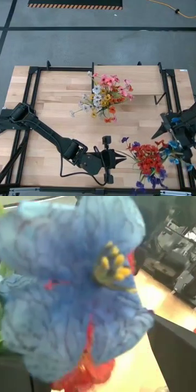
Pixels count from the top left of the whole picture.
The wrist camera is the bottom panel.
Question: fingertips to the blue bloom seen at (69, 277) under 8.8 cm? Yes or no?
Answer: Yes.

